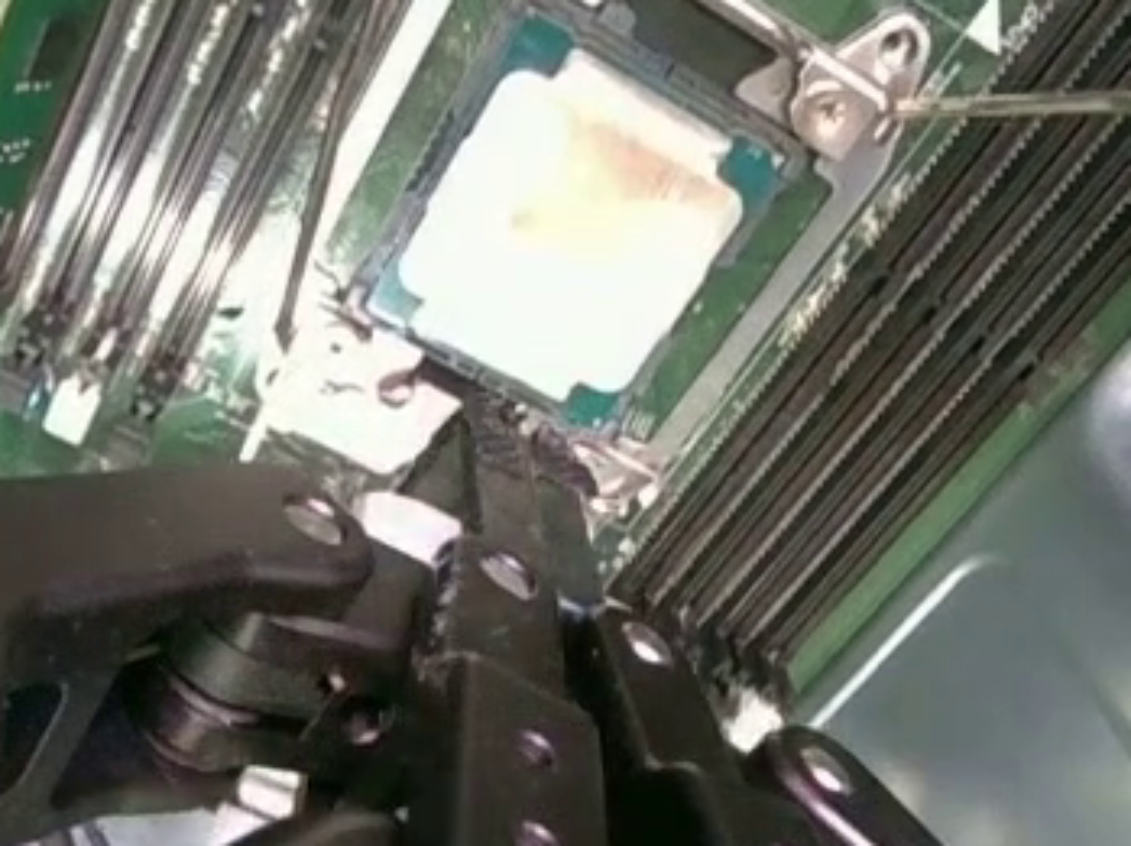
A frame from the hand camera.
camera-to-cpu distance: 0.194 meters.
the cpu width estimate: 0.043 meters.
